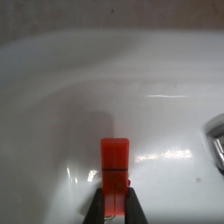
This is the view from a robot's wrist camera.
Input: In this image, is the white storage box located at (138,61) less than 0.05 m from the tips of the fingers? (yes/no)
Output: no
